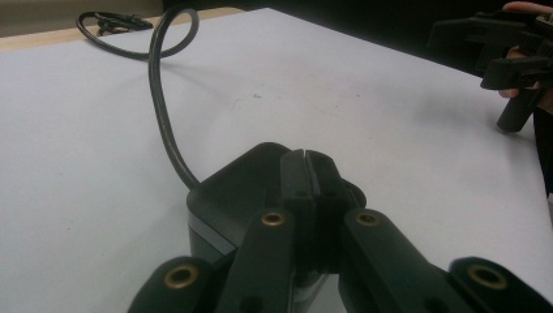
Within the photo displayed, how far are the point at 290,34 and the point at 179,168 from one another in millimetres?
382

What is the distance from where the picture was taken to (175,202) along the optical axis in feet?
0.585

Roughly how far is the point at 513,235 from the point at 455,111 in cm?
19.0

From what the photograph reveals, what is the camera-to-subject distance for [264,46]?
1.352 feet

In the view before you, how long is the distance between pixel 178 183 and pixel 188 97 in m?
0.115

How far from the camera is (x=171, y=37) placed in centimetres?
38.5

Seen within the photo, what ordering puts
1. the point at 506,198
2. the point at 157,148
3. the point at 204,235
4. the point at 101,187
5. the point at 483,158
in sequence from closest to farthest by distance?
1. the point at 204,235
2. the point at 101,187
3. the point at 157,148
4. the point at 506,198
5. the point at 483,158

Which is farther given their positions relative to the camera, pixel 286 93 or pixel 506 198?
pixel 286 93

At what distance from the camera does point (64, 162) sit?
18.9 centimetres

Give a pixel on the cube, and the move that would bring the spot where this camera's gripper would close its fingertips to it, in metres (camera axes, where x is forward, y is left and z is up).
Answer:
(224,189), offset (0.001, 0.030, -0.006)

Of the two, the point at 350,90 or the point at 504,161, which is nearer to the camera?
the point at 504,161

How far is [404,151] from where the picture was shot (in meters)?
0.263

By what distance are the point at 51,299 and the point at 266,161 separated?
11.6 cm

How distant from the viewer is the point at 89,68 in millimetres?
285

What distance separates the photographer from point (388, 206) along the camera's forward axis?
0.676 feet

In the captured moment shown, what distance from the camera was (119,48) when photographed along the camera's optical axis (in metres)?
0.317

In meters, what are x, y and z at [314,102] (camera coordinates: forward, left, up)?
(0.308, -0.041, 0.059)

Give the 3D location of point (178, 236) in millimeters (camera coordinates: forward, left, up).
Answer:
(161, 56, -46)
